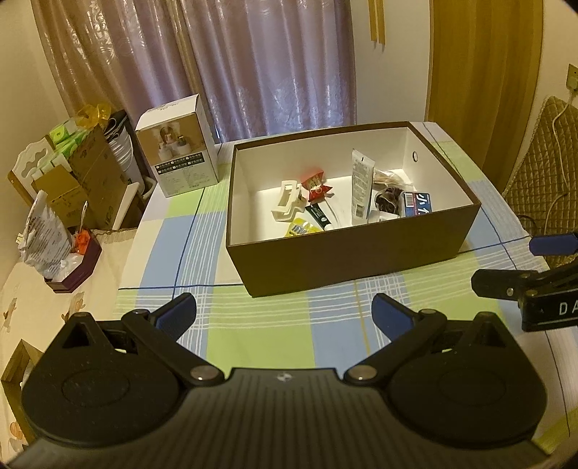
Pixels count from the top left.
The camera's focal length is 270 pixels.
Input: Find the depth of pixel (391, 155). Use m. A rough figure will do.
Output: It's about 0.51 m away.
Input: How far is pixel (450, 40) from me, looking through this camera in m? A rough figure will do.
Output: About 0.49 m from the camera.
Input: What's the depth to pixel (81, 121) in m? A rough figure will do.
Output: Close to 1.07 m.
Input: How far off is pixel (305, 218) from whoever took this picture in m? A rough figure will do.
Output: Estimated at 0.48 m.
